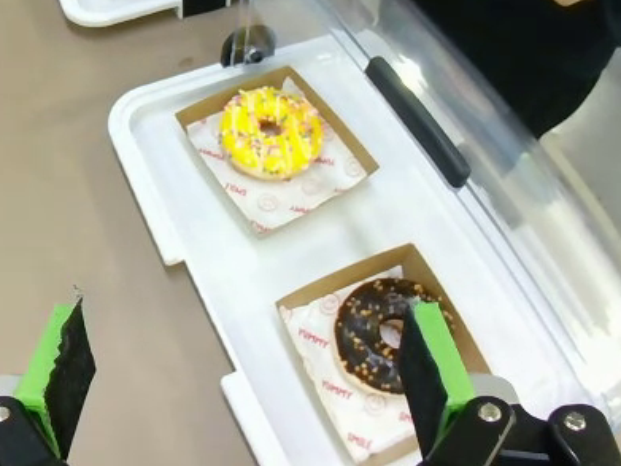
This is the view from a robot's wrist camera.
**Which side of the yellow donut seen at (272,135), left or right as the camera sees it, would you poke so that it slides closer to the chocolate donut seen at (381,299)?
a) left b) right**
a

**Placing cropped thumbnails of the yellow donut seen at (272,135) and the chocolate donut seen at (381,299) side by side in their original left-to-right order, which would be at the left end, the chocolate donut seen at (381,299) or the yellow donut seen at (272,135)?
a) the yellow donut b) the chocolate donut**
a

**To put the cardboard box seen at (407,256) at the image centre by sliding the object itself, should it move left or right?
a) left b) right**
a

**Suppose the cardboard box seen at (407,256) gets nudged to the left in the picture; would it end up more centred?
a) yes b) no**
a

